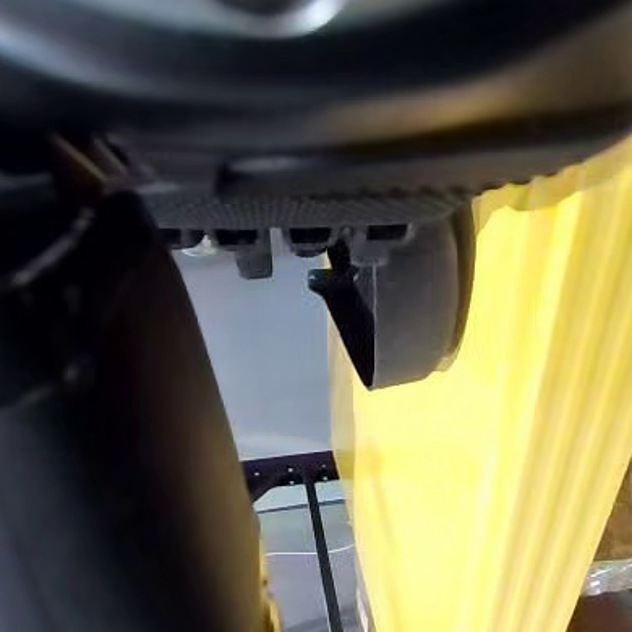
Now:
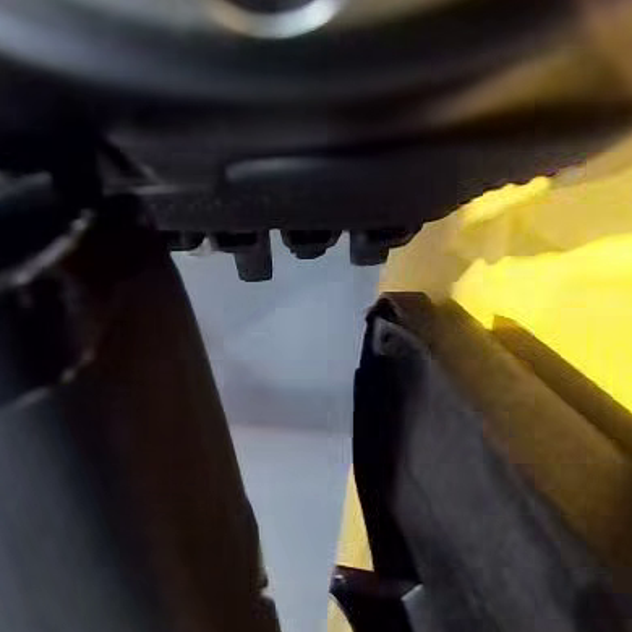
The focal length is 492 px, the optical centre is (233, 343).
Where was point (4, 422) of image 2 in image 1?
on the gripper
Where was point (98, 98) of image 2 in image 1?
on the gripper
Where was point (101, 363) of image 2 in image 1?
on the gripper
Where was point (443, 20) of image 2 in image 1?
on the gripper
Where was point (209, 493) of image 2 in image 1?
on the gripper
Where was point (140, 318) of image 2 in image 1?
on the gripper
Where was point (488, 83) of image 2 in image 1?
on the gripper
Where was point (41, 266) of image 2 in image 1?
on the gripper
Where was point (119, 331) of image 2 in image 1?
on the gripper
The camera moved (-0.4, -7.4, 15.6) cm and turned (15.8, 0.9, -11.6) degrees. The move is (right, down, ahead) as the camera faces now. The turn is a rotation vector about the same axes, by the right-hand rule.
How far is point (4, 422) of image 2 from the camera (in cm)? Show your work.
Match in image 1: it moves with the camera, so can't triangulate
Depth ≈ 4.9 cm
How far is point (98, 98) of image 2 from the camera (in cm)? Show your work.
Match in image 1: it moves with the camera, so can't triangulate
Depth ≈ 5.1 cm
